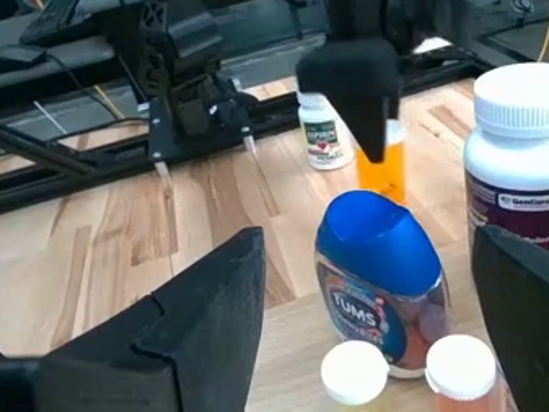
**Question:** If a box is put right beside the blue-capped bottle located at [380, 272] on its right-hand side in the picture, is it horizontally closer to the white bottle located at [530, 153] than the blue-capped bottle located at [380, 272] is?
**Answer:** Yes

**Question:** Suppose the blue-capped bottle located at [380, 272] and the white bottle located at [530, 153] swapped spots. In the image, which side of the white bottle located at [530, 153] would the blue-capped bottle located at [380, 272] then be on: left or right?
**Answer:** Right

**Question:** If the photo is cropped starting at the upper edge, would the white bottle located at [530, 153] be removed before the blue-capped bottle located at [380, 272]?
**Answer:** Yes

